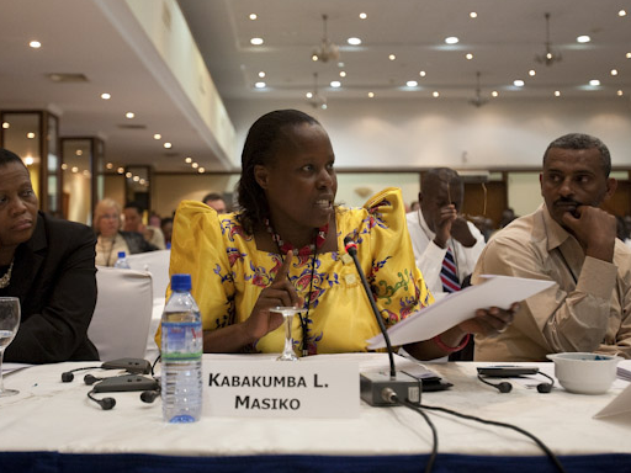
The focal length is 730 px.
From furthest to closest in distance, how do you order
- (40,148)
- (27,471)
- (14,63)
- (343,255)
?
(40,148)
(14,63)
(343,255)
(27,471)

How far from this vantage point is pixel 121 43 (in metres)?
6.81

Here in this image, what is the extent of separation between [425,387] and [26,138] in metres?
9.94

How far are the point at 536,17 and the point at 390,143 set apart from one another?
6.88 meters

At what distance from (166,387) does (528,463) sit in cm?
51

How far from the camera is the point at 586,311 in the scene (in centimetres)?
183

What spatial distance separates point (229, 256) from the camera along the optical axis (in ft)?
5.75

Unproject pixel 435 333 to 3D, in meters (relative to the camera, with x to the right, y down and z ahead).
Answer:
(0.23, 0.19, 1.42)

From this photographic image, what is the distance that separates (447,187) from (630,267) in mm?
1903

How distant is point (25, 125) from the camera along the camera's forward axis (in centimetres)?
1013

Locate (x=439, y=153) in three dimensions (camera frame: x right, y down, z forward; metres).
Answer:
(3.04, -2.05, 18.00)

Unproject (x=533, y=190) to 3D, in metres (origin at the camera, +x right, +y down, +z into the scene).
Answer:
(5.39, -1.15, 18.33)

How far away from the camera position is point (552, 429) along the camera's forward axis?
3.37 feet

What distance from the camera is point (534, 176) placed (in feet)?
59.6

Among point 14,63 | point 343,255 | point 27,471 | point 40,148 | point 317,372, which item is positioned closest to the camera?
point 27,471

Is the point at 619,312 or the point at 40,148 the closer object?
the point at 619,312

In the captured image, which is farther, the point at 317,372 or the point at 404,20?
the point at 404,20

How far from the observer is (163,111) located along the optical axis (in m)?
10.6

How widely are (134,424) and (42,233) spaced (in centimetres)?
108

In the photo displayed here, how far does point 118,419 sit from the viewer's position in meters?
1.07

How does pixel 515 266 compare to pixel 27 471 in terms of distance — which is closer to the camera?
pixel 27 471

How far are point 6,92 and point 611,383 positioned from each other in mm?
9177

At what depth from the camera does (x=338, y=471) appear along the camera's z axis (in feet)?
2.98
